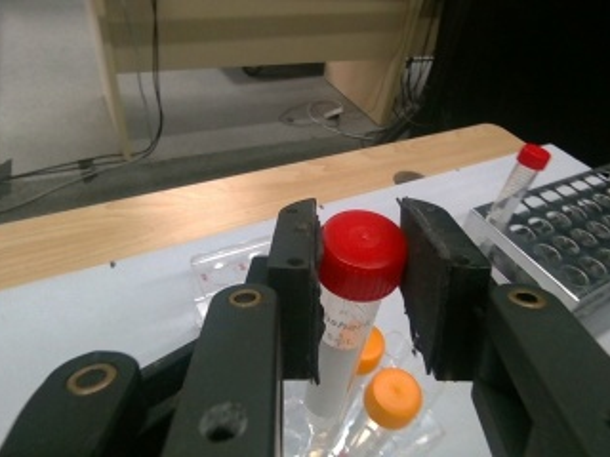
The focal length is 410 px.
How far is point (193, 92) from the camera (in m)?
2.036
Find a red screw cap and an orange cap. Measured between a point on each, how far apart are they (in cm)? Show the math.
Red screw cap: pixel (363, 238), depth ≈ 9.8 cm
Orange cap: pixel (393, 395), depth ≈ 15.5 cm
Difference in the image plane ≈ 6.3 cm
Depth difference = 15.5 - 9.8 = 5.7 cm
Distance = sqrt(difference in the image plane^2 + depth difference^2) = sqrt(6.3^2 + 5.7^2) = 8.5 cm
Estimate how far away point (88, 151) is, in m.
1.579
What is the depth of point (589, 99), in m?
1.067
